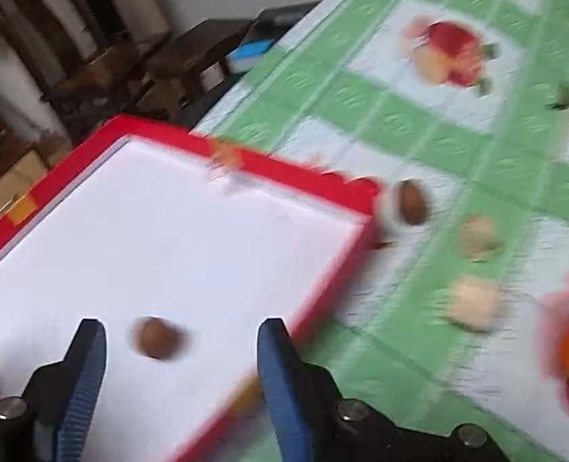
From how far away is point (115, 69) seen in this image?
52.58 inches

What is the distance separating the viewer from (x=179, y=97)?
1.447 metres

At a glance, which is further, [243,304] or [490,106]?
[490,106]

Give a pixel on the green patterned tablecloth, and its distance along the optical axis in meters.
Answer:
(523,160), 0.270 meters

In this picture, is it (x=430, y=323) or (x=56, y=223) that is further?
(x=56, y=223)

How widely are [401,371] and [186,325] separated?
118 mm

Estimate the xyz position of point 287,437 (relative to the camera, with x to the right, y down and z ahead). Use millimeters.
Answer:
(3, 45, 85)

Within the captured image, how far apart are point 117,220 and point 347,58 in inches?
9.61

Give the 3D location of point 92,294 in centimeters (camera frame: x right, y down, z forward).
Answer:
(-12.4, 4.2, 24.9)

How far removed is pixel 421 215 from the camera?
252 millimetres

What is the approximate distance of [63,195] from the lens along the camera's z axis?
0.329m

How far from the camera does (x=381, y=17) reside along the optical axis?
14.49 inches

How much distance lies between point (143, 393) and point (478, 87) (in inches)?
13.55

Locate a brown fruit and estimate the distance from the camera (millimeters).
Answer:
[410,202], 247 millimeters

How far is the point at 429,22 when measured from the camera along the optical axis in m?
0.351

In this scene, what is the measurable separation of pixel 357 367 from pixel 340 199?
0.320ft

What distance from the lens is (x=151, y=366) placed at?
20.8 cm

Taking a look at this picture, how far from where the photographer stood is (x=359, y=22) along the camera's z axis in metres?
0.373

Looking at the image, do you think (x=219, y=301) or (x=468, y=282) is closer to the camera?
(x=468, y=282)
